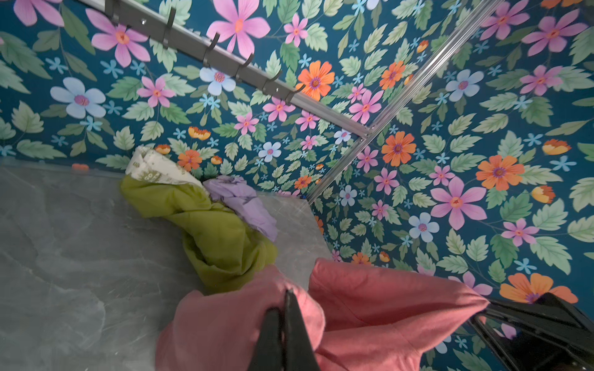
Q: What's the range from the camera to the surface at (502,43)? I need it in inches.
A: 22.1 in or so.
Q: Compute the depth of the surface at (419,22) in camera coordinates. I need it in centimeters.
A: Somewhere near 58.1 cm.
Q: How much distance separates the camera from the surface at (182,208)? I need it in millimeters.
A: That's 523 mm.
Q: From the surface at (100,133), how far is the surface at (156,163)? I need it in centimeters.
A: That's roughly 13.9 cm.
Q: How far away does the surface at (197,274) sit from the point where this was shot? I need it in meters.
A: 0.531 m.
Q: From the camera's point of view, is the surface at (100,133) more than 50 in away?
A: No.
